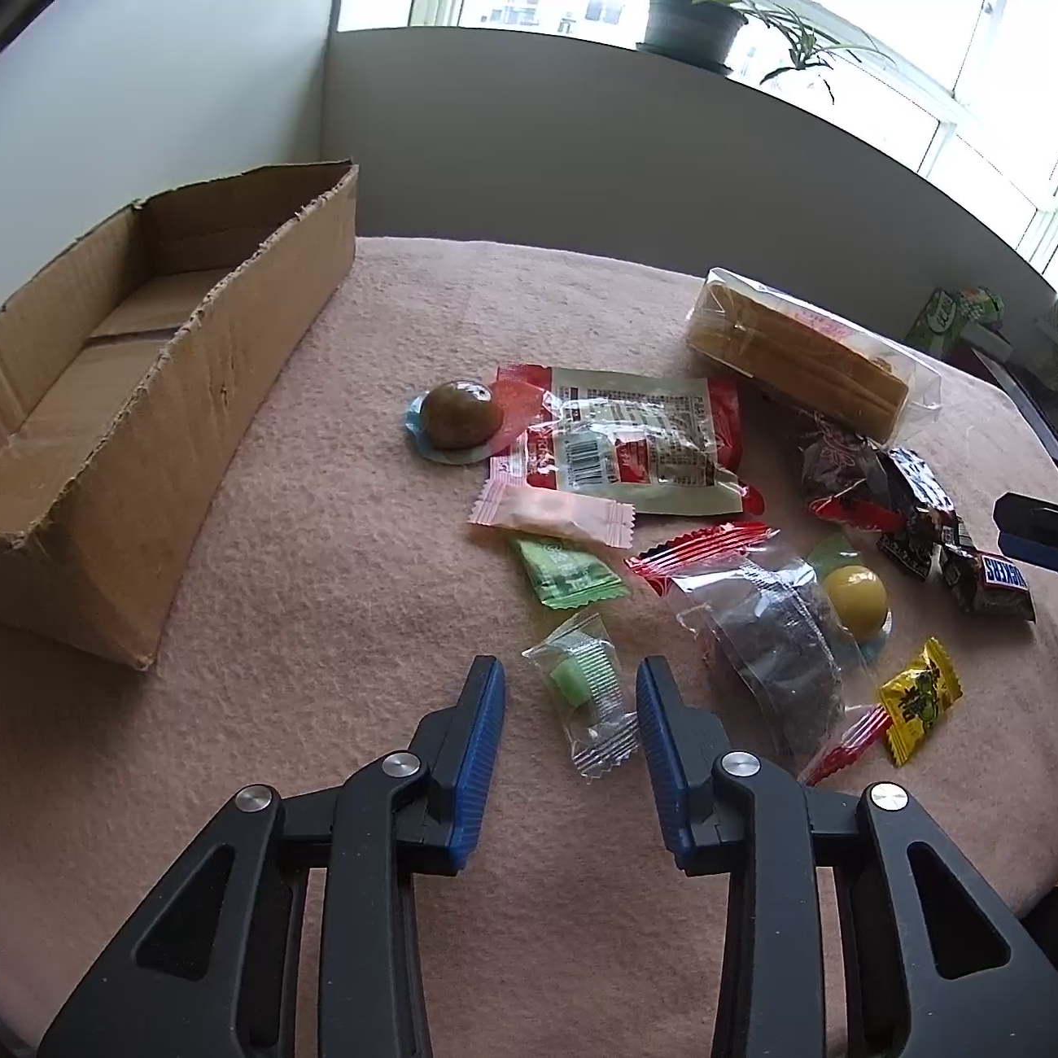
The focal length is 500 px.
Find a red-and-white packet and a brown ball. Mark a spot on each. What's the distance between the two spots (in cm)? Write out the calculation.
Red-and-white packet: pixel (659, 446), depth ≈ 17.4 cm
Brown ball: pixel (460, 413), depth ≈ 16.6 cm
Gap in the image plane ≈ 7.0 cm
Depth gap = 17.4 − 16.6 = 0.8 cm
Straight-line distance = √(gap in the image plane² + depth gap²) = √(7.0² + 0.8²) = 7.0 cm
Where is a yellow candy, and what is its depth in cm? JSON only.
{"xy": [854, 589], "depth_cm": 14.9}
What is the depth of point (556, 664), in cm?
13.0
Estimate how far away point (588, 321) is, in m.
0.24
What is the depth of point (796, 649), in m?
0.12
